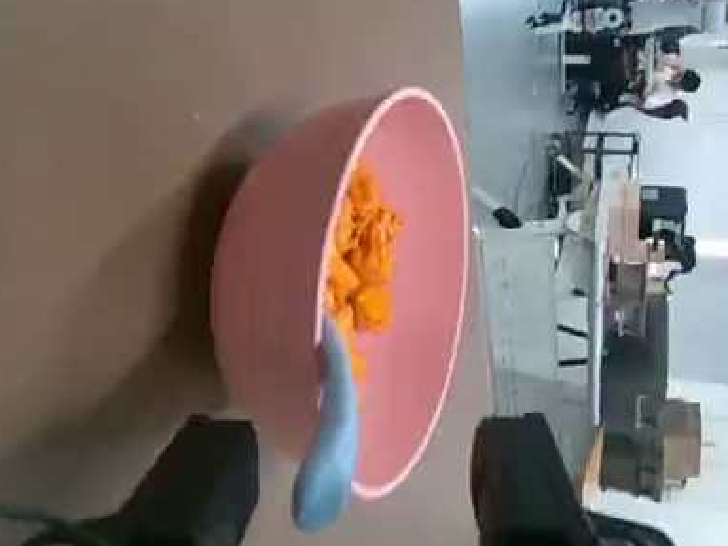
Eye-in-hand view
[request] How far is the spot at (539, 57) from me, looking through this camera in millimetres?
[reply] 5102
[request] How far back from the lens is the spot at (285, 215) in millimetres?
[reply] 200
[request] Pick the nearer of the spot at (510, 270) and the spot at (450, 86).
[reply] spot at (450, 86)
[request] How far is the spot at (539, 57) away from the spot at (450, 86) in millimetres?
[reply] 4986
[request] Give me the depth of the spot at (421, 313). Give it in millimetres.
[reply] 308
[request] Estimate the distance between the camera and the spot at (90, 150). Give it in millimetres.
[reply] 185
